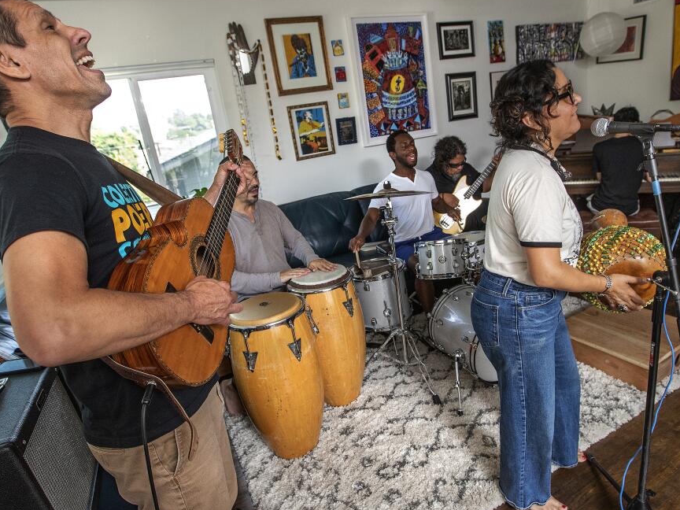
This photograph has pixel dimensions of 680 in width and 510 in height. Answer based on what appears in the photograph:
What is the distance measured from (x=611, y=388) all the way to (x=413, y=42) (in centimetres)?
365

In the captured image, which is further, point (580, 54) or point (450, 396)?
point (580, 54)

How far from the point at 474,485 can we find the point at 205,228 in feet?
4.88

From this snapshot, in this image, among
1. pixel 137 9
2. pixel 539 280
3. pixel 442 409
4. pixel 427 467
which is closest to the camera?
pixel 539 280

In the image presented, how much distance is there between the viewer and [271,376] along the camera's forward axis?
189 cm

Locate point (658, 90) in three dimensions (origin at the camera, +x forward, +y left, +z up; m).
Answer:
(4.44, -3.65, 1.89)

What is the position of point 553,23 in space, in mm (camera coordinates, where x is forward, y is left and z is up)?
(4833, -2625, 2839)

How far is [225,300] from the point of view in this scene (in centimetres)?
101

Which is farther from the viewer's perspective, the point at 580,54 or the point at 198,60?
the point at 580,54

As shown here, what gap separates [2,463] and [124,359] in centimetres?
49

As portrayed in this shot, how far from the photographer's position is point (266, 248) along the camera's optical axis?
247 cm

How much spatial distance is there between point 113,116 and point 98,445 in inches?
120

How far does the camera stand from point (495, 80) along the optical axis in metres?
4.66

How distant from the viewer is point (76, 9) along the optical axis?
315cm

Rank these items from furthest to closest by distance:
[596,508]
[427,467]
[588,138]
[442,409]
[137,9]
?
[588,138], [137,9], [442,409], [427,467], [596,508]

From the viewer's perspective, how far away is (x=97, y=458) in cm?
109

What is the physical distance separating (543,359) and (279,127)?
3189 mm

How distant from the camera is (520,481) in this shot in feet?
4.80

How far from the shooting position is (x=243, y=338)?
5.99ft

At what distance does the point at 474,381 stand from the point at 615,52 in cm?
470

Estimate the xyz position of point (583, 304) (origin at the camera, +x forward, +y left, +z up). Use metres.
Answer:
(2.96, -1.83, -0.37)

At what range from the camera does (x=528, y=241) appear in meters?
1.12

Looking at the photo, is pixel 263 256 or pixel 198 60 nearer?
pixel 263 256
